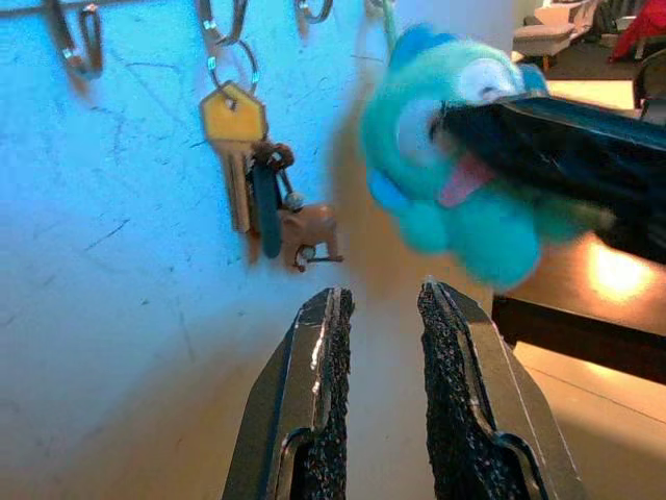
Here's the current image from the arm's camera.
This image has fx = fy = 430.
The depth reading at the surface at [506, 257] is 16 cm.
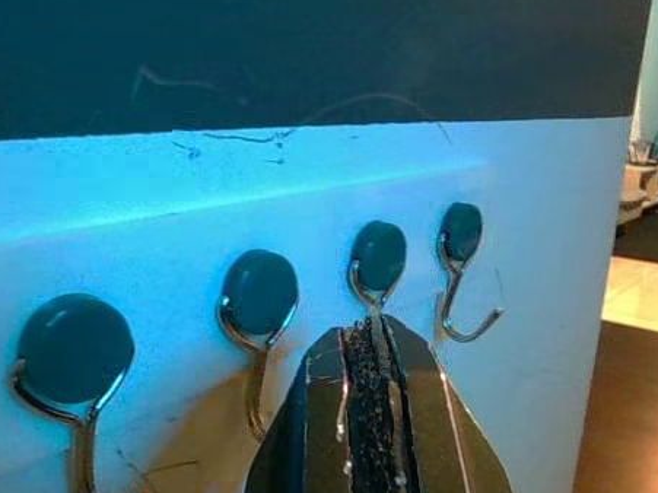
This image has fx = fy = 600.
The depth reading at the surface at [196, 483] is 12 cm.
